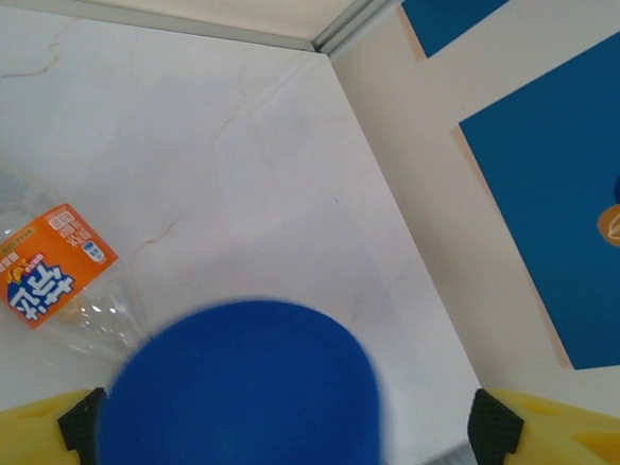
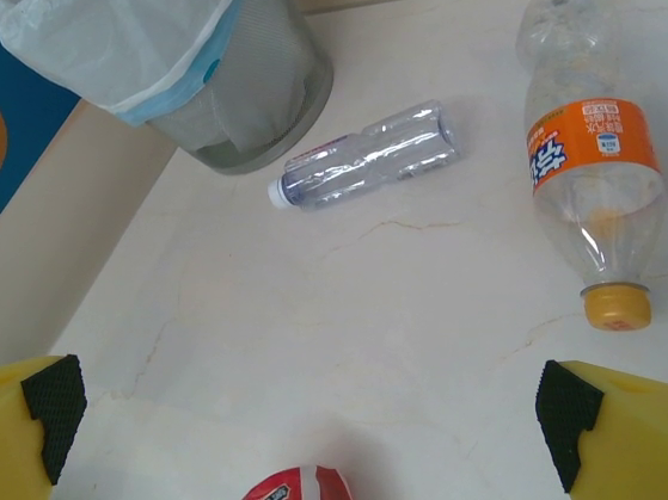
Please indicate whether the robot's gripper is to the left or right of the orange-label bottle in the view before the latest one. right
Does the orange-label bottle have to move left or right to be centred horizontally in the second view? left
